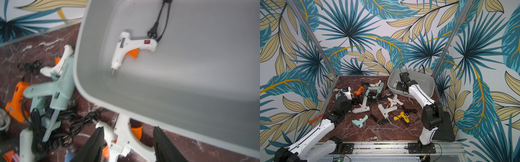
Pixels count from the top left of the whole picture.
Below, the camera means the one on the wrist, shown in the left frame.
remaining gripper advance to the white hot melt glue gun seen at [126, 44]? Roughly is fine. around 20 cm
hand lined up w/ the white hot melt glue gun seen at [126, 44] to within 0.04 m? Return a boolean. false
